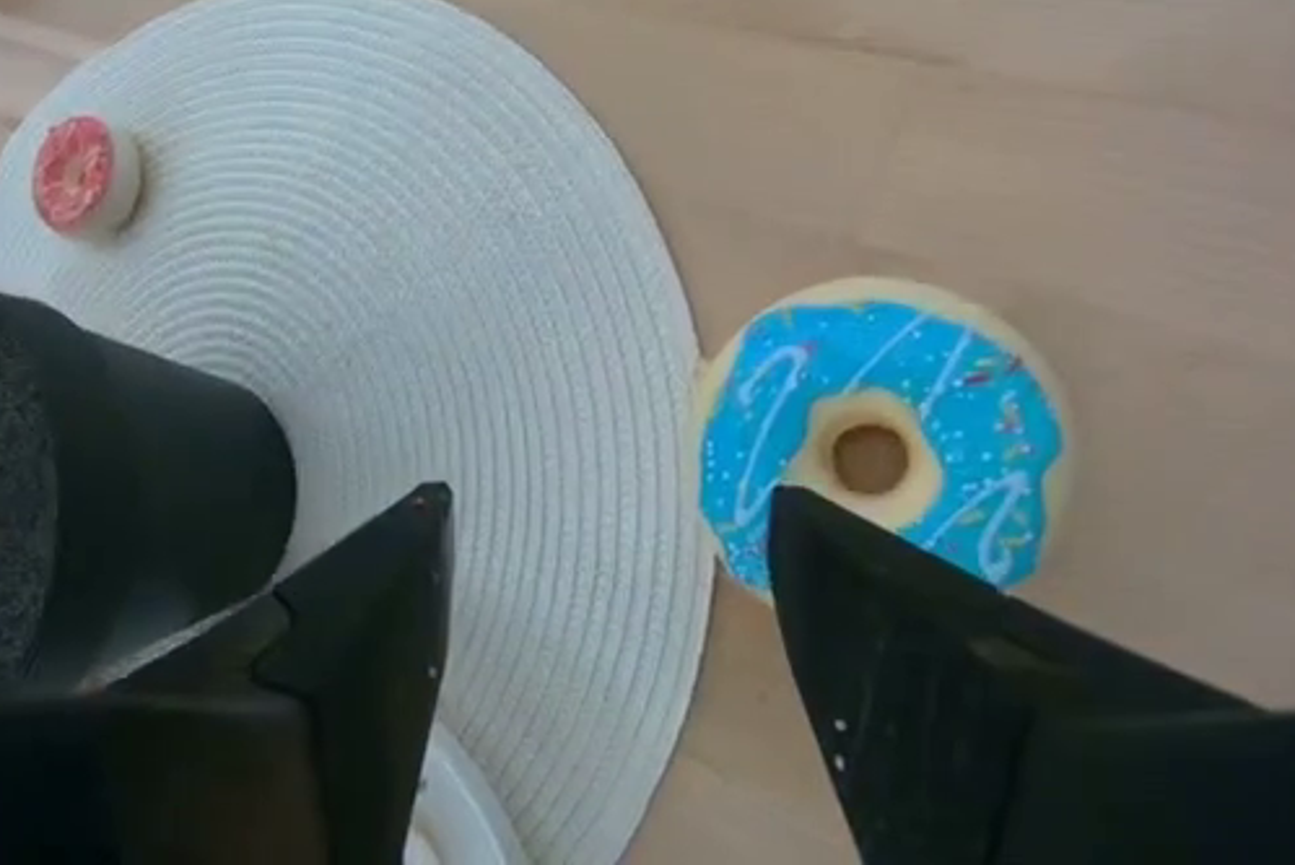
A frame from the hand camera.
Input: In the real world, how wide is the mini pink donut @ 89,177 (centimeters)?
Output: ~4.3cm
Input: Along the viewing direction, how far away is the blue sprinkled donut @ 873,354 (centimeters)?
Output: ~18.5cm
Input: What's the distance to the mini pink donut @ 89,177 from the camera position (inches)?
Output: ~12.5in
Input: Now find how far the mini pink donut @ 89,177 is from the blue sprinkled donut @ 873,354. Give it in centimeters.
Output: ~28.8cm
